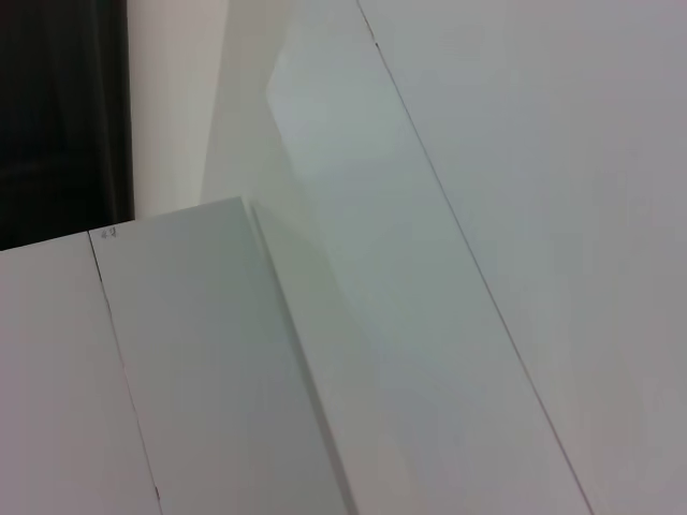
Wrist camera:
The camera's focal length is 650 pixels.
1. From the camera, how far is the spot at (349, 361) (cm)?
118.8 centimetres.
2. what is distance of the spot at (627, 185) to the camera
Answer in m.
0.522 metres.
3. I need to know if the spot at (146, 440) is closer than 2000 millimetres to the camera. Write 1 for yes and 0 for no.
1
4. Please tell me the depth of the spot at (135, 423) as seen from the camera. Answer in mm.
1380 millimetres.
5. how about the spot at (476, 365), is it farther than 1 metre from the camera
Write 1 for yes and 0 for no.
0
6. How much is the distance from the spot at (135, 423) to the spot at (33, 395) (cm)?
21.9 centimetres.
